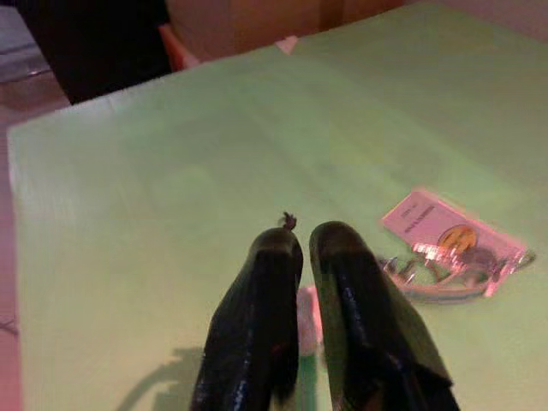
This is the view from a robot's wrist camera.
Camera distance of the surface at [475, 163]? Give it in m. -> Approximately 0.286 m.
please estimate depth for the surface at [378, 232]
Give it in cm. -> Looks like 24.1 cm.
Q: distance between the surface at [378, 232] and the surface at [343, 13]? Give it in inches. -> The distance is about 16.4 in.
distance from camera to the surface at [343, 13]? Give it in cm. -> The depth is 51.5 cm.
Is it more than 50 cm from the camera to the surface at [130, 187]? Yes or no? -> no
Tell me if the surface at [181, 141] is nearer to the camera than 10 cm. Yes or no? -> no
